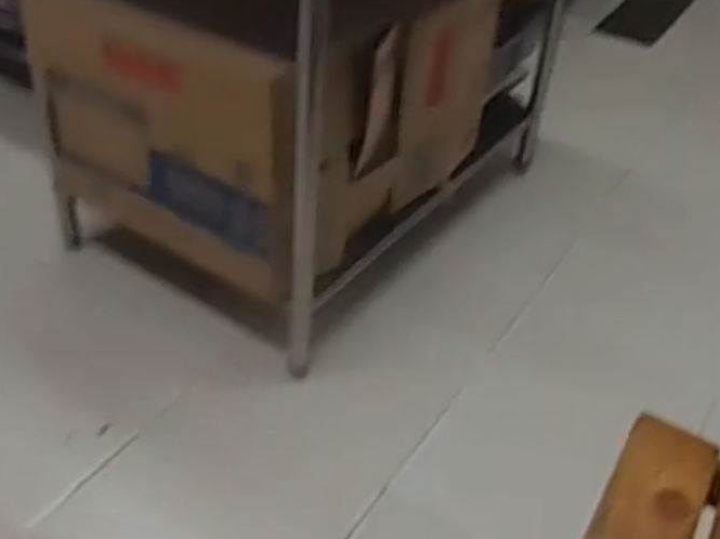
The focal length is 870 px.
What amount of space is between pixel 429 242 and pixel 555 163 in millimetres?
417

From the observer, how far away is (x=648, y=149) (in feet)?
7.209

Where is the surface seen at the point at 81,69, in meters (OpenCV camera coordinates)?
(-0.452, -0.324, 1.399)

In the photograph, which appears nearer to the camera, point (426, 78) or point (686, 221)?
point (426, 78)

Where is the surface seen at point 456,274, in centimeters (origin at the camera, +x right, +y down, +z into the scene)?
(22.0, 1.1, 199.0)

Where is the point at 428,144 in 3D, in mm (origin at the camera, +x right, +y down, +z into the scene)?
(130, -240, 1664)

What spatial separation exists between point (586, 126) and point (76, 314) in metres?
1.344

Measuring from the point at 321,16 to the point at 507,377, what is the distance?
876mm

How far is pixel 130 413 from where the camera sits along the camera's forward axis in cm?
151.4

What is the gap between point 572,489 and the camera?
1.443 m

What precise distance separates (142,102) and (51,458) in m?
0.610

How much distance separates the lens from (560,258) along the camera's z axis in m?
2.052

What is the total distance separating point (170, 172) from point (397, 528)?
0.705 meters

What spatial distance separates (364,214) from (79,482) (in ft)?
2.166

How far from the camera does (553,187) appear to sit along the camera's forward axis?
215.4 centimetres

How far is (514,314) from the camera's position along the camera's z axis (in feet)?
6.372

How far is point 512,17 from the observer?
199.2 cm

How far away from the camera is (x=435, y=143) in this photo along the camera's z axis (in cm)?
169.4

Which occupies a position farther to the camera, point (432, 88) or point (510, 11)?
point (510, 11)

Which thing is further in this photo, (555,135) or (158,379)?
(555,135)

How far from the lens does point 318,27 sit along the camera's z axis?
1152mm

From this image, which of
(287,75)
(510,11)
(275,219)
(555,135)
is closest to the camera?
(287,75)

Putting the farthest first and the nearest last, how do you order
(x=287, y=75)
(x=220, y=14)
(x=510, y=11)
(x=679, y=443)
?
1. (x=510, y=11)
2. (x=220, y=14)
3. (x=287, y=75)
4. (x=679, y=443)
